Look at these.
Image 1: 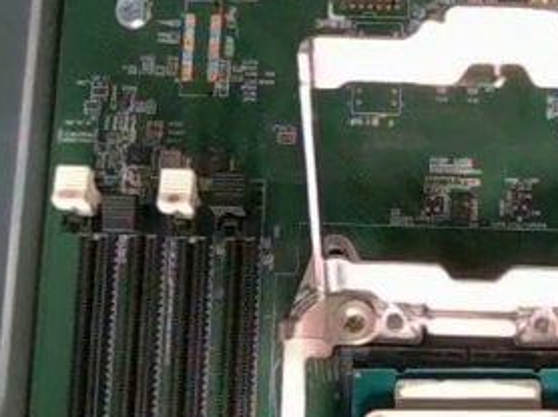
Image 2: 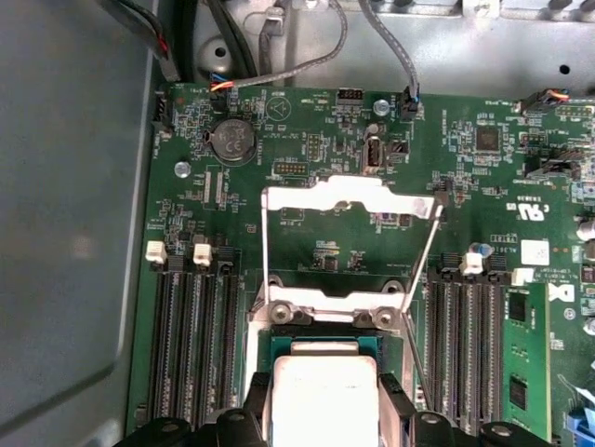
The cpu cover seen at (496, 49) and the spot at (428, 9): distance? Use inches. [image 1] I'd say 2.2 inches.
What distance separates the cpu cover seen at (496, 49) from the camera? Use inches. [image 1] 4.6 inches.
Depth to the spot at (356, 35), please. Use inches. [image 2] Its depth is about 7.8 inches.
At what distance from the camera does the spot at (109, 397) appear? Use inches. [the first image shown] Estimated at 6.8 inches.
